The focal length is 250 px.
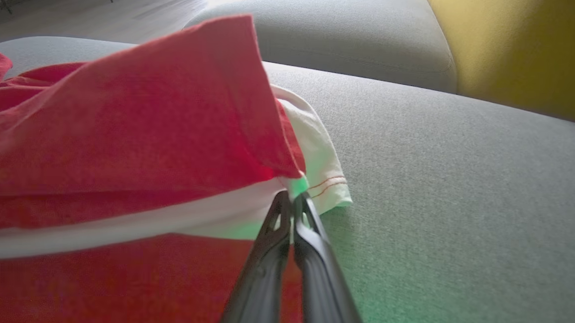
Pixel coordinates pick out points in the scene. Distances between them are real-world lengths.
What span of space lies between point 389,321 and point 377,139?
12.6 cm

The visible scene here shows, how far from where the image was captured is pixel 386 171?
165 millimetres

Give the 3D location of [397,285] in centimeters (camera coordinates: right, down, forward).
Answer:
(5.2, 5.9, 11.3)

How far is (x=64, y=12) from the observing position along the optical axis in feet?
5.430

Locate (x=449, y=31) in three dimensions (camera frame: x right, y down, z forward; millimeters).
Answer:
(390, -314, 602)

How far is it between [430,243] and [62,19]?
7.450 feet

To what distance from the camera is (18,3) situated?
183.9cm

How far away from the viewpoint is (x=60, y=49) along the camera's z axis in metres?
0.317

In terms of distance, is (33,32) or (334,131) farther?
(33,32)

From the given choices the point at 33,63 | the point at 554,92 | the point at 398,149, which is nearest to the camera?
the point at 398,149

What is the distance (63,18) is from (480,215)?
2.322 meters

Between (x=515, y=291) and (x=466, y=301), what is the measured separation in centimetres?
2.8

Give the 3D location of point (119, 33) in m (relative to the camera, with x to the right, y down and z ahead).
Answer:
(-0.940, -0.718, 1.393)

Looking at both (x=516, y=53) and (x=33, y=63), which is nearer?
(x=33, y=63)

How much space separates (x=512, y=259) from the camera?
0.124 metres

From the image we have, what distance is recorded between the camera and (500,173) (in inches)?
6.68

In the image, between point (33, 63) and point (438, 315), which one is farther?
point (33, 63)

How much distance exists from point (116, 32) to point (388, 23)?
154.4 cm

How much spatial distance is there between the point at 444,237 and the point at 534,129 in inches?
7.02

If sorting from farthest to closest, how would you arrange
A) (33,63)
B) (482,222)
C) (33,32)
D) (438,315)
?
(33,32) > (33,63) > (482,222) > (438,315)

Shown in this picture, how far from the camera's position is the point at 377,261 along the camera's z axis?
0.121 meters

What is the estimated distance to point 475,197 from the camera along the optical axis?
0.153 meters

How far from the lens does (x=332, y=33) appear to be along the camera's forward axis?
45.1cm
